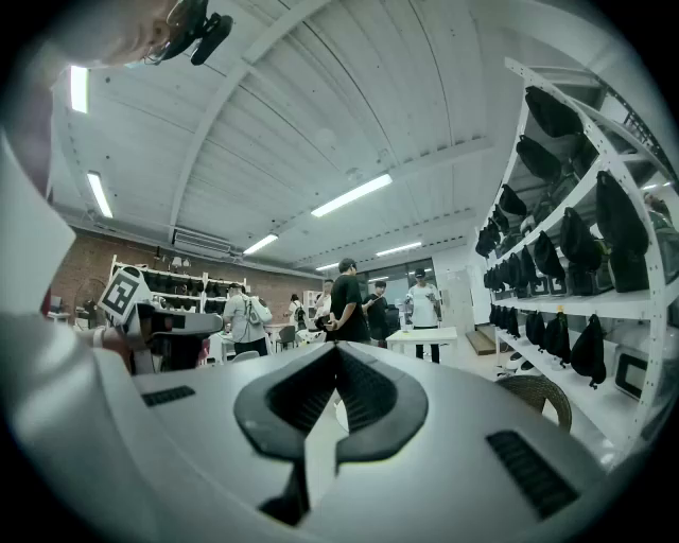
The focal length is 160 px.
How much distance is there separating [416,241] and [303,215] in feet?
9.025

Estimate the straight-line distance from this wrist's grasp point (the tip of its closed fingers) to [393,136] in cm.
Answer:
210.9

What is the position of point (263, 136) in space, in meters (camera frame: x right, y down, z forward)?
(-0.805, -1.387, 1.349)

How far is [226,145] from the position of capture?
4.388 ft

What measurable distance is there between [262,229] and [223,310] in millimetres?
2120

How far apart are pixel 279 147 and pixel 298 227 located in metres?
1.892

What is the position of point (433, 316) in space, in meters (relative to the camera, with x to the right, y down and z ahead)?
(1.406, 0.762, 2.120)

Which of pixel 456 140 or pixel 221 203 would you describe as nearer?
pixel 456 140

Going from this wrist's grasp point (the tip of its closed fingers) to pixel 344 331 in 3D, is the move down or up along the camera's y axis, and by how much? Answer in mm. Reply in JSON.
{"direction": "down", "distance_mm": 632}

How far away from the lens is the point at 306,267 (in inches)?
218.19

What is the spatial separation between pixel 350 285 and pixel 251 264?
3.853 metres

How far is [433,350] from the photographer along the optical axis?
2056 millimetres

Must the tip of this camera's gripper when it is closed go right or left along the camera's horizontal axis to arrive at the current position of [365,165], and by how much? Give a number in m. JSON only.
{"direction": "right", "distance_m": 0.357}

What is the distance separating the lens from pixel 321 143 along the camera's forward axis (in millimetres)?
1278

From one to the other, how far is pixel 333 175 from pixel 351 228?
1608 mm

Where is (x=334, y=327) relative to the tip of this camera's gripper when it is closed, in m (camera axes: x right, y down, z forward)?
(-0.035, 0.592, 1.499)

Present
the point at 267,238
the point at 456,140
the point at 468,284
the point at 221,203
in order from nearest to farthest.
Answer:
1. the point at 456,140
2. the point at 221,203
3. the point at 267,238
4. the point at 468,284

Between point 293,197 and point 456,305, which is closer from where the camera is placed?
point 293,197

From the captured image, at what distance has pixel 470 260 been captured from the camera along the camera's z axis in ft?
12.953

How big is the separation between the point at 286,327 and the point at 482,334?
4752 mm

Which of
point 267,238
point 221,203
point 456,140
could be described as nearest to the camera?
point 456,140

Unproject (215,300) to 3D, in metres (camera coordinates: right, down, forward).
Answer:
(-2.825, 0.814, 3.118)

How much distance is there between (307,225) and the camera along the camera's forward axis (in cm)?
328.4

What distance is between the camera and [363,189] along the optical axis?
71.62 inches

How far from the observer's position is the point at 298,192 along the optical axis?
230.5 centimetres

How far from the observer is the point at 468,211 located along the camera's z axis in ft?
9.398

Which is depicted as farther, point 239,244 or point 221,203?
point 239,244
